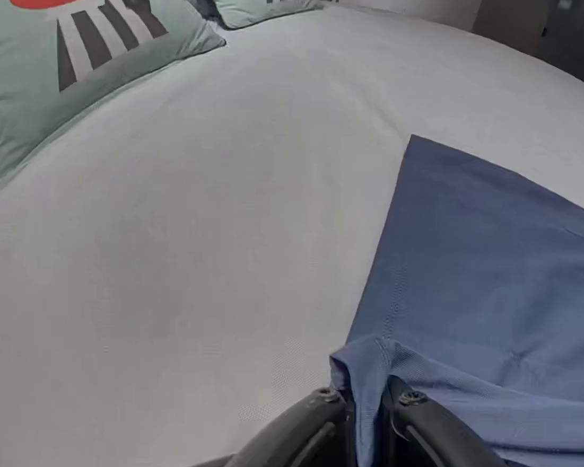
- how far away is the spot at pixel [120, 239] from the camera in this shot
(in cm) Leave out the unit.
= 18.7
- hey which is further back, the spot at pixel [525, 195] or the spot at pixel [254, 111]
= spot at pixel [254, 111]
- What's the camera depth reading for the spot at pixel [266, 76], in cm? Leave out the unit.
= 35.3
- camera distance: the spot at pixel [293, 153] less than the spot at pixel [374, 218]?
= No
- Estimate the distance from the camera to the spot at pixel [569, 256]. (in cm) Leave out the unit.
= 15.2
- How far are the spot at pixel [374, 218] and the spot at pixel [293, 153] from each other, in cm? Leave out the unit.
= 8.9
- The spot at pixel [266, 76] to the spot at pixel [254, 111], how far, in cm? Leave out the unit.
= 10.1
